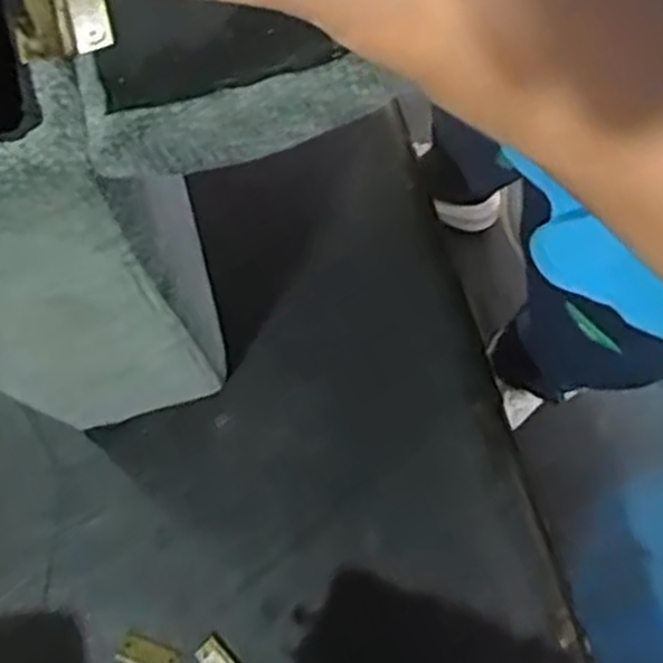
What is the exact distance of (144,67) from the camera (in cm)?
33.9

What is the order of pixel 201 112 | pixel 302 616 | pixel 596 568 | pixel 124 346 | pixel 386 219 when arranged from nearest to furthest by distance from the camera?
pixel 201 112 → pixel 124 346 → pixel 302 616 → pixel 386 219 → pixel 596 568

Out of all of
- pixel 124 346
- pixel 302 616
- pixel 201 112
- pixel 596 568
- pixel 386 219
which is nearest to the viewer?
pixel 201 112

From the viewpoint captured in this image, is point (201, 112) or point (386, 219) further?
point (386, 219)

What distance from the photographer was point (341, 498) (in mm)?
768

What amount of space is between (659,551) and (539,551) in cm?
47.3

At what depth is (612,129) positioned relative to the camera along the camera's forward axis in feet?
0.81

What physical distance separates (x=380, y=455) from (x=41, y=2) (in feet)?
1.69

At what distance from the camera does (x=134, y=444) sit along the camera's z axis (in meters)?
0.77

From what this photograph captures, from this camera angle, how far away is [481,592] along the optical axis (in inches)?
29.01

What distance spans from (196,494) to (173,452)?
0.04 m

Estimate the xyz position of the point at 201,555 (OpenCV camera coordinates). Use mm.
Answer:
(-105, 180, 759)

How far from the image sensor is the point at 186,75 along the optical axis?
33.6cm

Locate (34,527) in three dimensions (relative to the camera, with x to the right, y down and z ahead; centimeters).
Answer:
(-24.2, 15.7, 76.3)

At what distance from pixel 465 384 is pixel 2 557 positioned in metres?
0.41

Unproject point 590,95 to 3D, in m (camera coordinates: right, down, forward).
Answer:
(0.075, -0.068, 0.246)

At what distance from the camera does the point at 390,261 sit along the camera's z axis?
31.91 inches

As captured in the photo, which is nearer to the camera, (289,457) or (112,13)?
(112,13)

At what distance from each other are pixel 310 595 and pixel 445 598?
10.9 cm

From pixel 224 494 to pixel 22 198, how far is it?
0.47m

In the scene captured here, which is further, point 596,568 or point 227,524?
point 596,568

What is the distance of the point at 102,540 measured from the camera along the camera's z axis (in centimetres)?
76.0

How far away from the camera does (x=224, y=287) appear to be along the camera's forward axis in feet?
2.58
